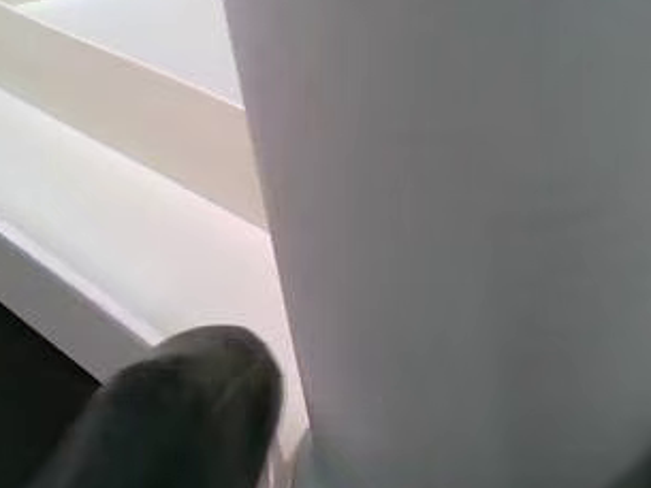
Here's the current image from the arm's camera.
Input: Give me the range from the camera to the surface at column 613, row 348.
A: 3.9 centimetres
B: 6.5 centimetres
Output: B
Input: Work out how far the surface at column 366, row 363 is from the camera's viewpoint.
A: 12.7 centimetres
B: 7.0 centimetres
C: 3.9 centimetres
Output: B
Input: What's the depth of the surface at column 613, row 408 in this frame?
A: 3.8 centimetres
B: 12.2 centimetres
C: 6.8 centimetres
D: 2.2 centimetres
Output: C
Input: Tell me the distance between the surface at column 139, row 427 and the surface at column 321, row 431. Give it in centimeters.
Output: 1.9 centimetres
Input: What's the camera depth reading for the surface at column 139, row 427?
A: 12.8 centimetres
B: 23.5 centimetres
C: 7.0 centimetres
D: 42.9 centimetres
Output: C
